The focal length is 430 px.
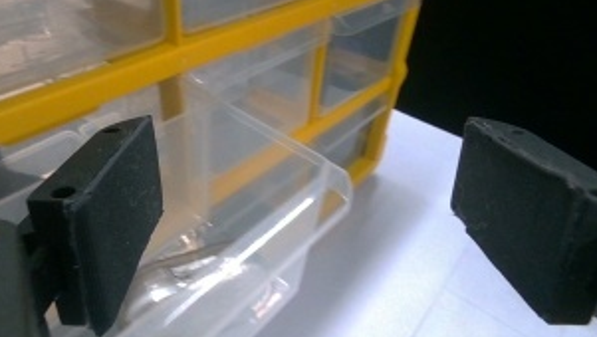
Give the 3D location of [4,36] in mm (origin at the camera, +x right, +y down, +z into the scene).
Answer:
(-97, -44, 139)

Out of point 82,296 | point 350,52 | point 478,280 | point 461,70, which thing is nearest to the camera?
point 82,296

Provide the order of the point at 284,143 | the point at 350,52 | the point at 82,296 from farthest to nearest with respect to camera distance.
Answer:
the point at 350,52
the point at 284,143
the point at 82,296

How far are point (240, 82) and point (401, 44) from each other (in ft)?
0.699

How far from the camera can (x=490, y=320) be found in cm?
35.2

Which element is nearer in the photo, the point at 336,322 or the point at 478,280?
the point at 336,322

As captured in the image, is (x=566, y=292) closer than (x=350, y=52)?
Yes

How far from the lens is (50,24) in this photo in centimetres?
14.9

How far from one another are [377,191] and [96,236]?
40.6cm

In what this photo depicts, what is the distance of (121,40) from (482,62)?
1083 mm

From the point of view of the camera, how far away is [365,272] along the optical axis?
1.228 feet

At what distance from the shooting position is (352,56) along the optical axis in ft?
1.104

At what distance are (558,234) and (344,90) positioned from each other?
278 millimetres

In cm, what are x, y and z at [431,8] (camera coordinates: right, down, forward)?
(34.0, -40.9, 113.1)

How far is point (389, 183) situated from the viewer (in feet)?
1.566

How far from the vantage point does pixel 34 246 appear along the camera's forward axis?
7.5 cm

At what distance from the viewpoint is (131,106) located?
18.6cm

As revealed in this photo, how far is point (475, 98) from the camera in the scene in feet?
3.730

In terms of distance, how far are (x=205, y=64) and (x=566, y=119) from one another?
42.05 inches

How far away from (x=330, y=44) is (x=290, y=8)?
0.200 feet

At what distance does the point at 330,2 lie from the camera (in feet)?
0.890

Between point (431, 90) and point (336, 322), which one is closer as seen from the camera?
point (336, 322)

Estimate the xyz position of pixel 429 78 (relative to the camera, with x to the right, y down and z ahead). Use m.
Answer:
(0.356, -0.245, 1.198)
